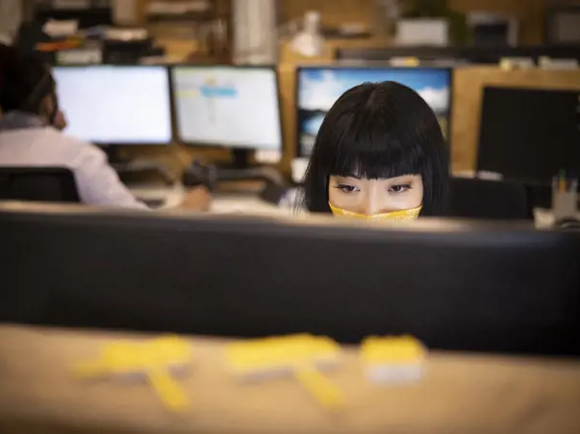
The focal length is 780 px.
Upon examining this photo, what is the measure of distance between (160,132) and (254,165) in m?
0.42

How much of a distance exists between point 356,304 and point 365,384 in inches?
7.0

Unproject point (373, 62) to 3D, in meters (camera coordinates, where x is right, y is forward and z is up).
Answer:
(0.37, 3.43, 0.68)

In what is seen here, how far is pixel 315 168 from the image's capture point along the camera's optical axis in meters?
1.55

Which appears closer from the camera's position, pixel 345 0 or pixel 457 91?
pixel 457 91

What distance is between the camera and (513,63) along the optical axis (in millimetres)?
3145

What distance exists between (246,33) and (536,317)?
4.88 m

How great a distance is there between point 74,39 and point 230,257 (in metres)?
3.86

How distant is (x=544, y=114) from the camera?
2.79 metres

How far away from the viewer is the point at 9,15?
585 centimetres

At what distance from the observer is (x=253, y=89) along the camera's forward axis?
3.07m

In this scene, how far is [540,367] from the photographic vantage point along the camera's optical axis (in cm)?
67

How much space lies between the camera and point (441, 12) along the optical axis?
20.0ft

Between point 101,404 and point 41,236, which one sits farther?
point 41,236

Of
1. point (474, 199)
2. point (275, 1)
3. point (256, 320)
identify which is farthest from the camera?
point (275, 1)

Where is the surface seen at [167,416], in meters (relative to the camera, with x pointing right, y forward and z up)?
(-0.09, 0.60, -0.15)

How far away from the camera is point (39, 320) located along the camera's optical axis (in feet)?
2.98

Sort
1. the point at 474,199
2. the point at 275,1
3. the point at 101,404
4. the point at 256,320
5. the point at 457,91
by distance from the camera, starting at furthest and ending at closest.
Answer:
the point at 275,1 > the point at 457,91 > the point at 474,199 > the point at 256,320 > the point at 101,404

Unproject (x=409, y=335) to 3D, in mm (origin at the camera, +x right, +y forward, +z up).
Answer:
(127, 823, -126)

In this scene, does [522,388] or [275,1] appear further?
[275,1]

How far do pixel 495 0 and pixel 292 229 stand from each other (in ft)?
21.2

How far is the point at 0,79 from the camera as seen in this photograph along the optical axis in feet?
8.52

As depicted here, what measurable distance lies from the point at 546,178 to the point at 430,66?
0.60 m
